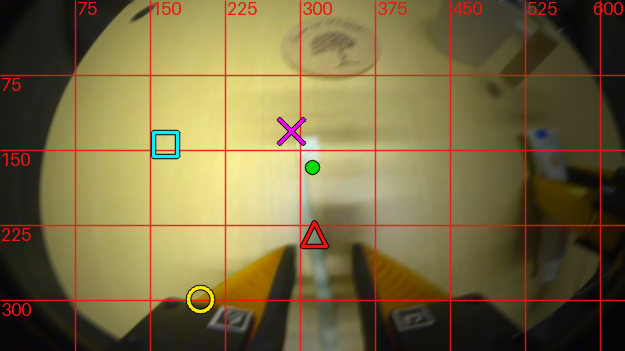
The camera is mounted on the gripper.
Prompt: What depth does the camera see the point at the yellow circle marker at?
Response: 3.4 inches

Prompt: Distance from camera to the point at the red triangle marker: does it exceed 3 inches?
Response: yes

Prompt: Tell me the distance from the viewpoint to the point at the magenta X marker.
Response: 6.3 inches

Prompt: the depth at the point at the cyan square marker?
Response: 6.4 inches

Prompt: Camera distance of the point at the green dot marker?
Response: 6.1 inches

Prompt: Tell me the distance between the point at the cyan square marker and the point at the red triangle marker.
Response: 5.6 inches

